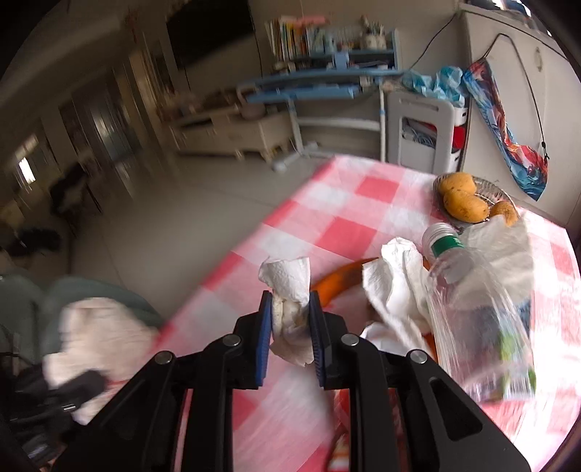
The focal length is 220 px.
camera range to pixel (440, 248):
0.151 meters.
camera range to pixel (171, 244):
1.032 meters.
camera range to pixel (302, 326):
0.104 meters.
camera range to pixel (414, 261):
0.153 meters.
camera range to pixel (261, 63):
1.258 meters.
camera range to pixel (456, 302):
0.105 meters.
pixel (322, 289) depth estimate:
0.189 meters.
